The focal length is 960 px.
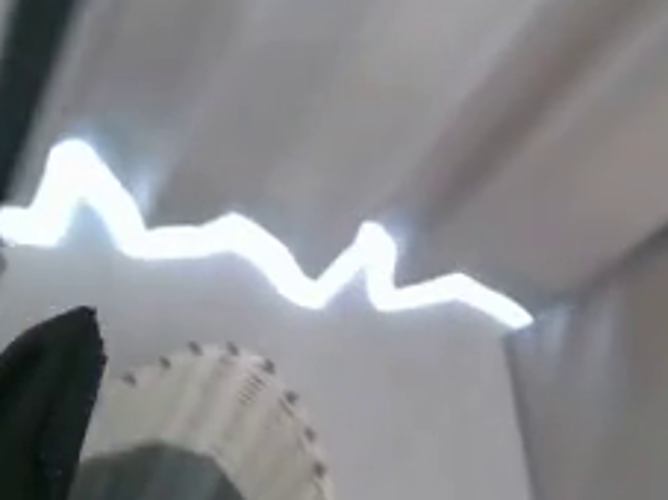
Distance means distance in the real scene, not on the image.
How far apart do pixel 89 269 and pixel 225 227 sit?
0.189m

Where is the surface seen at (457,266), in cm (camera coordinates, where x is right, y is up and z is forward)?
(18.6, -2.7, 143.3)

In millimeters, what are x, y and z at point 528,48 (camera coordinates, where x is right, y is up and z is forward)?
(210, 215, 1046)

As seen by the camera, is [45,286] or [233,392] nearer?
[233,392]

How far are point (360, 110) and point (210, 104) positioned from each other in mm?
172

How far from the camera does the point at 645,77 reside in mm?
1082

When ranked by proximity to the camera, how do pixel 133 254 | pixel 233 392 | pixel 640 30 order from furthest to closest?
pixel 133 254 → pixel 640 30 → pixel 233 392

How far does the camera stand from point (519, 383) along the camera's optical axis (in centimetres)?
150.7

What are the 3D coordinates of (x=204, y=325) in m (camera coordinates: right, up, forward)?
(-0.177, -0.106, 1.311)

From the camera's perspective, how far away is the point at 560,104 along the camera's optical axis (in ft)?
3.694

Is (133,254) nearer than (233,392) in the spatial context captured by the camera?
No

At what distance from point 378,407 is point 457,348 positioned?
18.4 cm

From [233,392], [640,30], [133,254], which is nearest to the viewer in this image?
[233,392]

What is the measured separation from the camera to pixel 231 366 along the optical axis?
2.652ft

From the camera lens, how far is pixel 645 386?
128.4cm

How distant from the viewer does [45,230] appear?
1250 mm

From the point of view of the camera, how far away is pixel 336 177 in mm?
1244

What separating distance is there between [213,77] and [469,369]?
2.110ft

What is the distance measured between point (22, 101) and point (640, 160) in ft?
3.188

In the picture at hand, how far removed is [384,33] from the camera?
102.5 centimetres

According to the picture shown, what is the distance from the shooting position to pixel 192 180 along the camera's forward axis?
1.248 m

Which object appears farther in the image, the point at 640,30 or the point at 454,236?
the point at 454,236

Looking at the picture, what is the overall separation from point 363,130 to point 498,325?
517 millimetres
